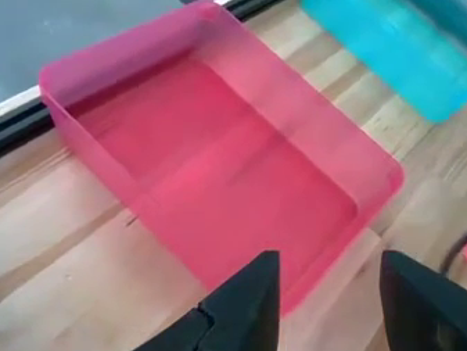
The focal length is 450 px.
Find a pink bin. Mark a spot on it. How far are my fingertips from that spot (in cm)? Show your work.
Where the fingertips would meet: pixel (338, 274), depth ~ 11.0 cm
Pink bin: pixel (243, 168), depth ~ 42.0 cm
Ahead = object depth - fingertip depth = 42.0 - 11.0 = 31.0 cm
Right of the fingertips ~ -6.0 cm
Down from the fingertips ~ -4.4 cm
Total distance = sqrt(ahead**2 + right**2 + down**2) = sqrt(31.0**2 + (-6.0)**2 + (-4.4)**2) = 31.9 cm
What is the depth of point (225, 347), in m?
0.062
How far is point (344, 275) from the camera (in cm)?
40.1
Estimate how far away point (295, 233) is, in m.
0.405
